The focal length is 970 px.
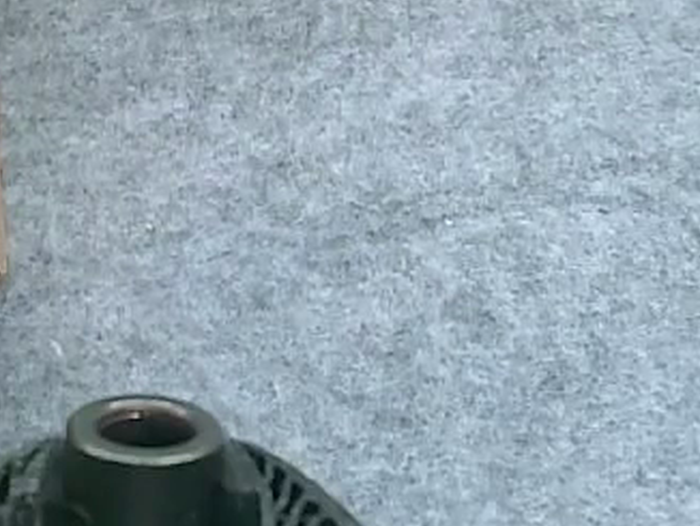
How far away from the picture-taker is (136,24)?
24.1 centimetres

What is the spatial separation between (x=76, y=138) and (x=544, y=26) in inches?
4.62

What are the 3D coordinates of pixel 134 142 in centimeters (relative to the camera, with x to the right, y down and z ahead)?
(-5.0, -2.8, 22.4)

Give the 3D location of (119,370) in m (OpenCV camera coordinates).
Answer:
(-0.048, 0.022, 0.198)

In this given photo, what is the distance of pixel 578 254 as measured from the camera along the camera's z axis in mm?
213

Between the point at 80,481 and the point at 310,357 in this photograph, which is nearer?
the point at 80,481

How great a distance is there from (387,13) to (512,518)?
0.129 metres

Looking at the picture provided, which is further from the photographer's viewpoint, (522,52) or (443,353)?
(522,52)

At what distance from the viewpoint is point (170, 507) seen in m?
0.108

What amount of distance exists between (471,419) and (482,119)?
0.246 feet

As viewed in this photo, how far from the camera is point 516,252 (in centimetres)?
21.4

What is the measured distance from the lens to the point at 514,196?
22.1 cm

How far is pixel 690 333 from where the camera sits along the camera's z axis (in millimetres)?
204

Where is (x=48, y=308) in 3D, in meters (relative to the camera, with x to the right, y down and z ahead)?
(-0.065, 0.010, 0.204)

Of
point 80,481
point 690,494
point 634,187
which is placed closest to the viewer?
point 80,481

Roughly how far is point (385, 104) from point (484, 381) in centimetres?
7.3

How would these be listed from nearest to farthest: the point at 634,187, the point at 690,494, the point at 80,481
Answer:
1. the point at 80,481
2. the point at 690,494
3. the point at 634,187

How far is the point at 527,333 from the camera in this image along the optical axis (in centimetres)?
20.4

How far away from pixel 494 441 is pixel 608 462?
0.021 meters

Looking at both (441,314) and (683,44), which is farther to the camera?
(683,44)

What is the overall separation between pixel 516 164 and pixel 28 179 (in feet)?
0.365

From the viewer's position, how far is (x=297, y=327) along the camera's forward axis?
0.203 m

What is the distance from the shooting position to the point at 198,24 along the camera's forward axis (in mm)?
242
